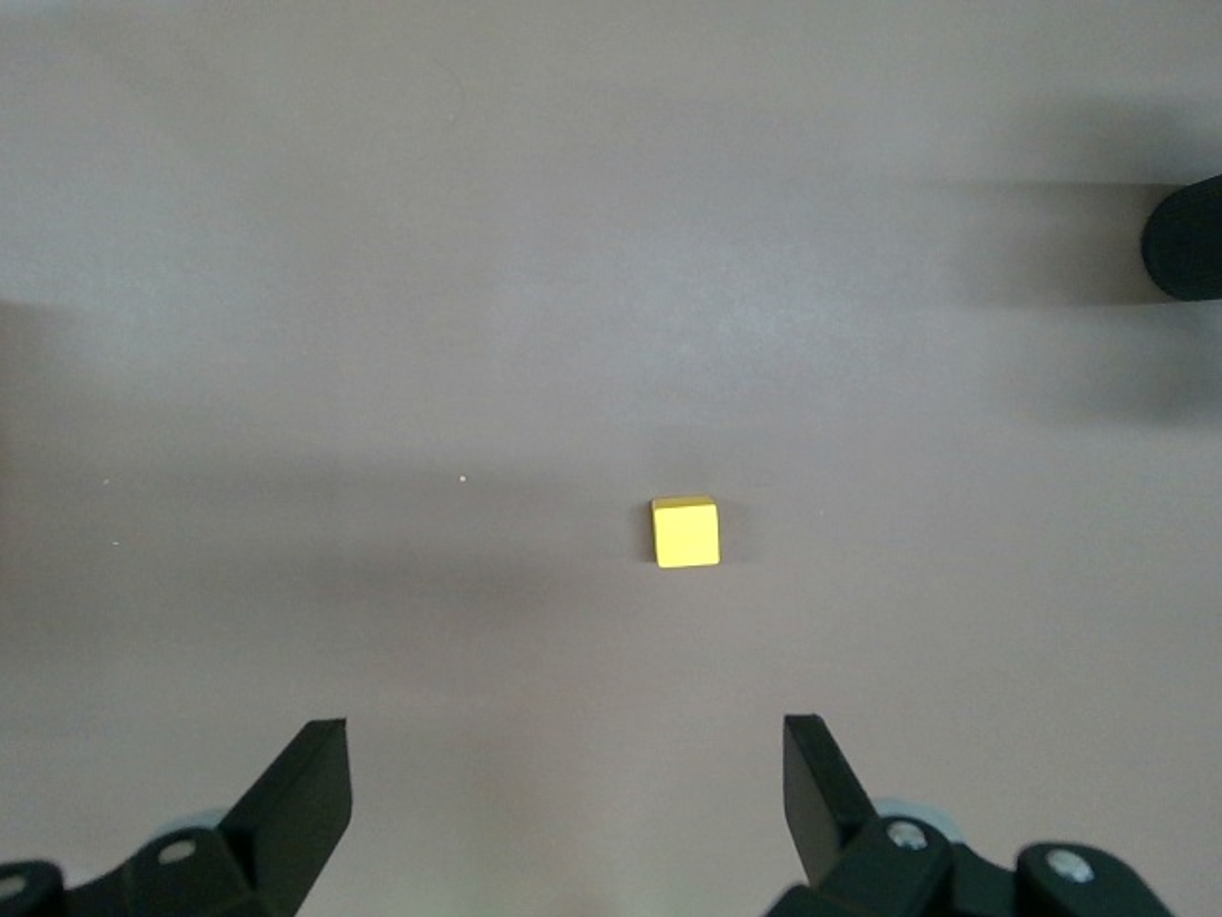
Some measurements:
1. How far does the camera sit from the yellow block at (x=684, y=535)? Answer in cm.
The camera is 59.5 cm from the yellow block at (x=684, y=535).
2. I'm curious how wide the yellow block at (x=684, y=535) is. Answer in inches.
Looks like 1.9 in.
